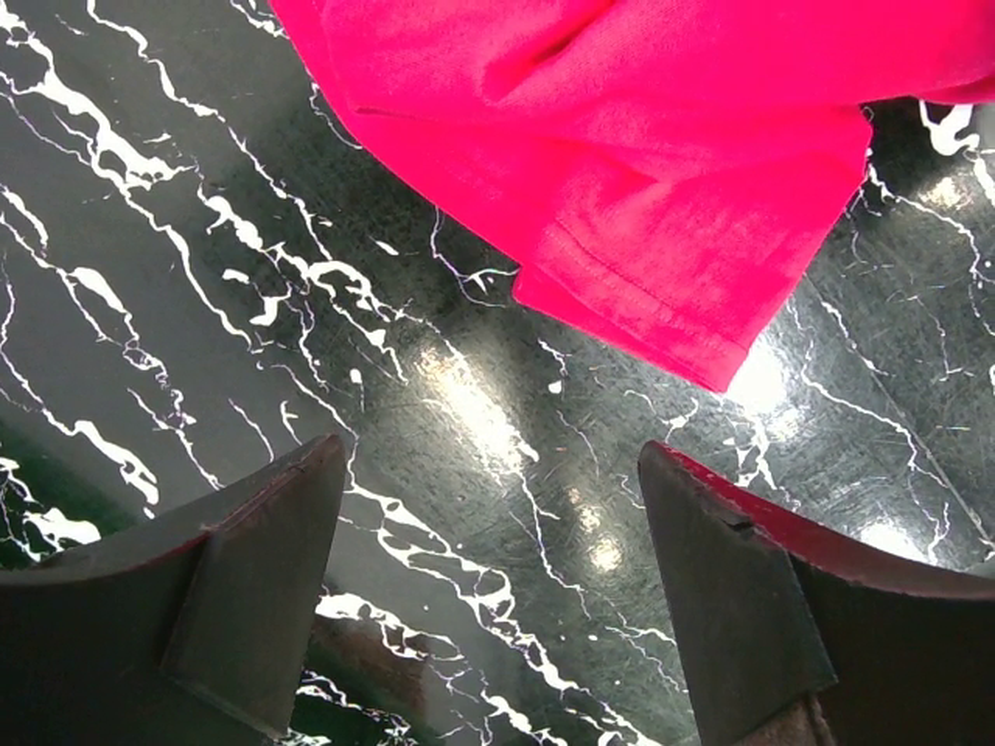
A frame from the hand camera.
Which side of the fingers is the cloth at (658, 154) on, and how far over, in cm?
5.8 cm right, approximately.
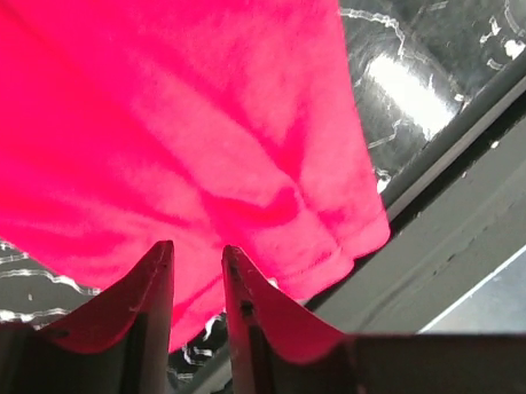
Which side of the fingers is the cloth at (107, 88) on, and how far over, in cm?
3.8 cm left, approximately.
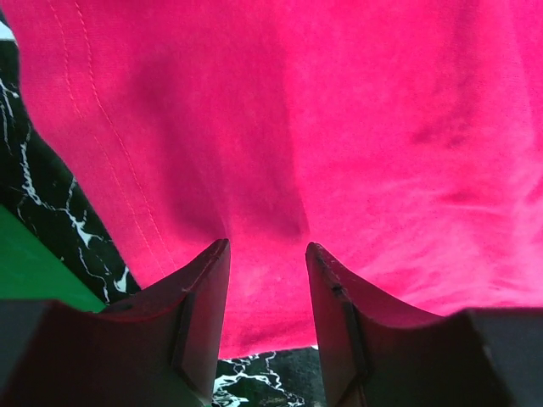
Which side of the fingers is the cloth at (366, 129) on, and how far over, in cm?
3.8 cm right, approximately.
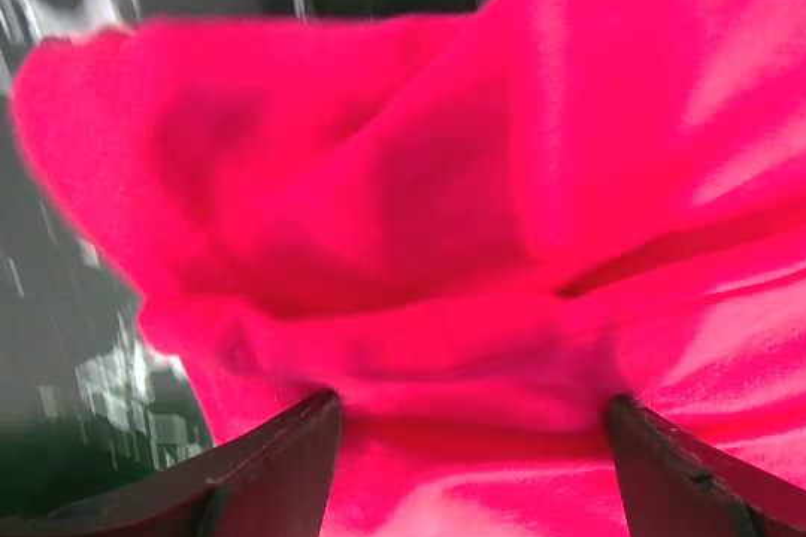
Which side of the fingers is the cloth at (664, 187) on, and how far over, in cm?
3.8 cm right, approximately.
